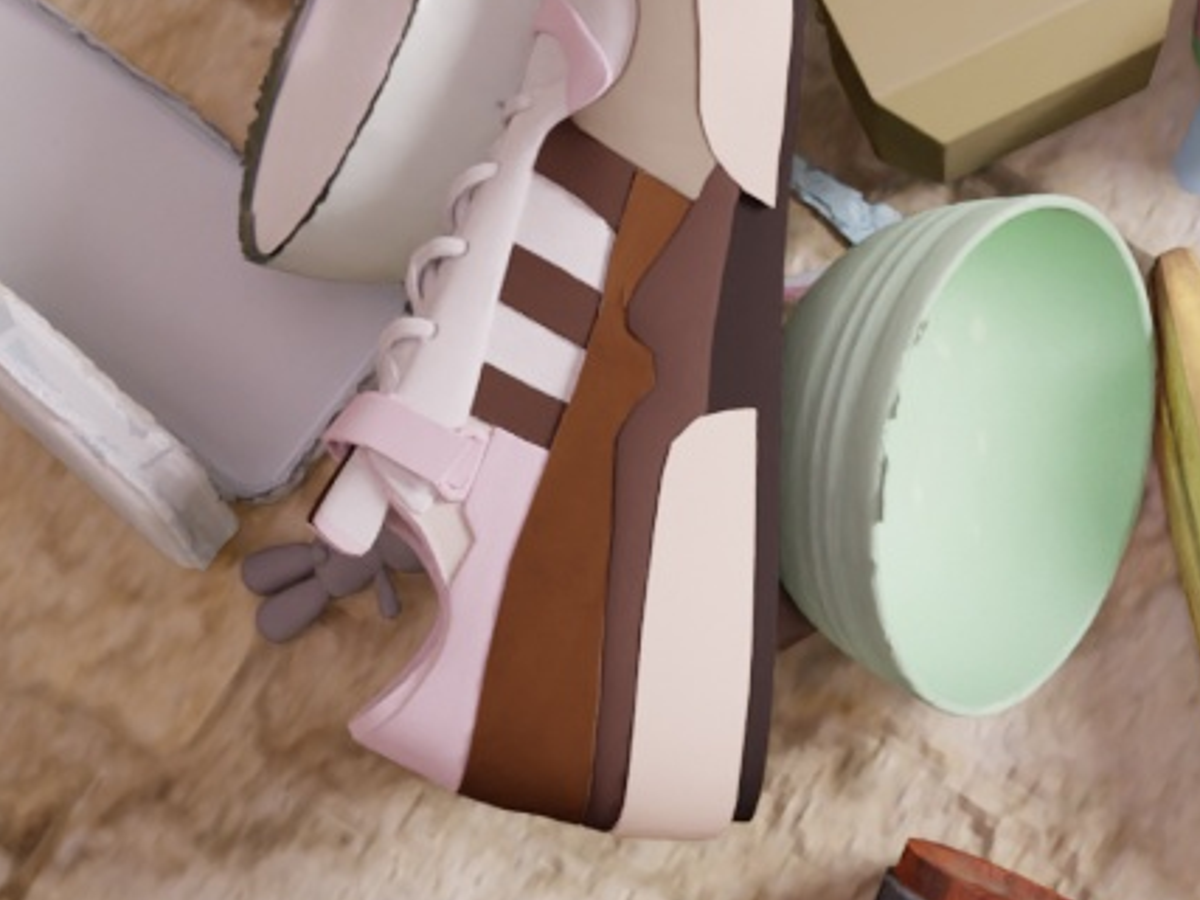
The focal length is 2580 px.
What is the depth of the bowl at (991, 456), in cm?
75.2
